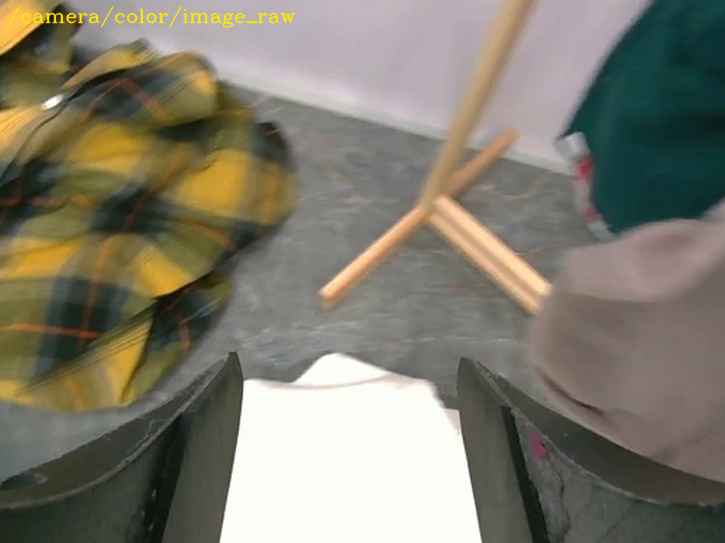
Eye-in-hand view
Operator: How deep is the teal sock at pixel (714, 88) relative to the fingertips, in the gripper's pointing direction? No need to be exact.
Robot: 8 centimeters
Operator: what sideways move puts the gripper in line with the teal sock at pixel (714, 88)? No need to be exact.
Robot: right 11 centimeters
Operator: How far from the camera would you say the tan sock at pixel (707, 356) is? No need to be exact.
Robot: 18 centimeters
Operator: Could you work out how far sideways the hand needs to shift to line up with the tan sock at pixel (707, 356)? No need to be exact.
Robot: right 12 centimeters
